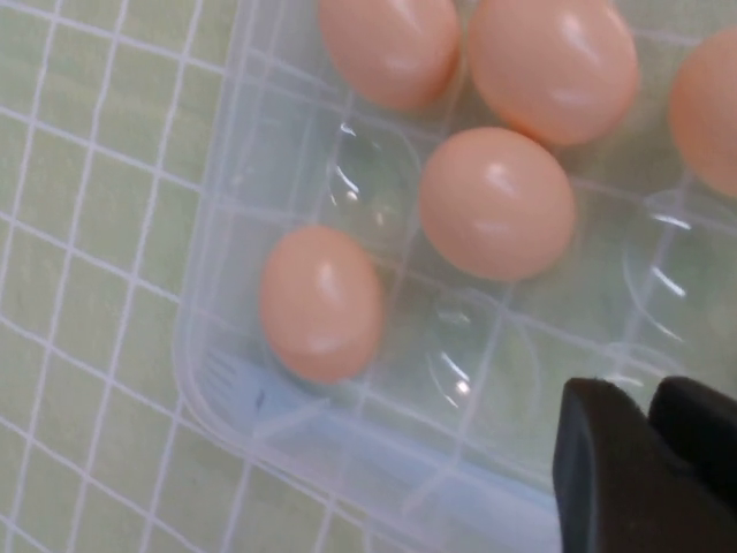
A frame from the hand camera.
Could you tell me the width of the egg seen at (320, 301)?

0.041 metres.

